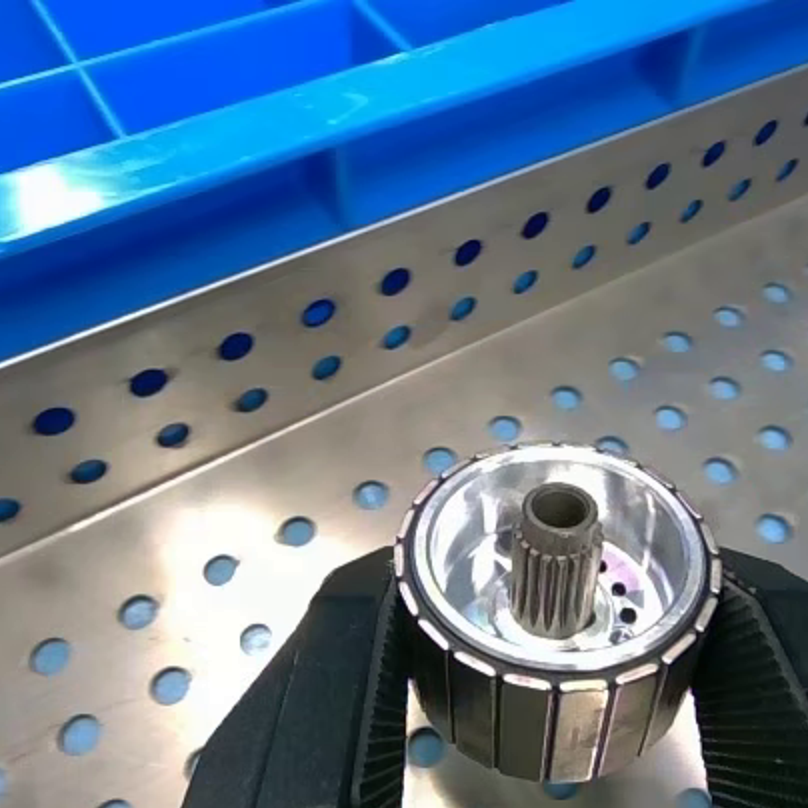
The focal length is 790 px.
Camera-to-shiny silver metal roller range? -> 3 in.
